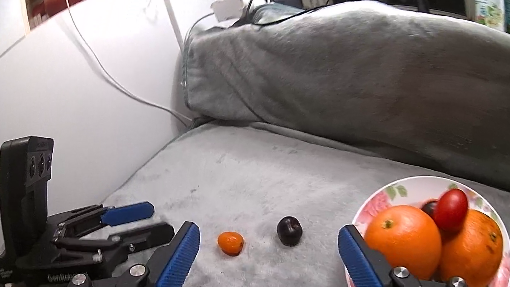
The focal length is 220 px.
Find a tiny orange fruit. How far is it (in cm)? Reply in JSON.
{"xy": [230, 242], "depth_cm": 22.0}
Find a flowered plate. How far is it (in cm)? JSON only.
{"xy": [416, 190], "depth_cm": 19.8}
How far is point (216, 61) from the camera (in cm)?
39.0
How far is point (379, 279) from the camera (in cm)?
6.9
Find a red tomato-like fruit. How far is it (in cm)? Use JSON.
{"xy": [449, 214], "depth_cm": 11.6}
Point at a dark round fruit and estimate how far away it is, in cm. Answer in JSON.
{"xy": [290, 232], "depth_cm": 21.1}
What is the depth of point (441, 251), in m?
0.126
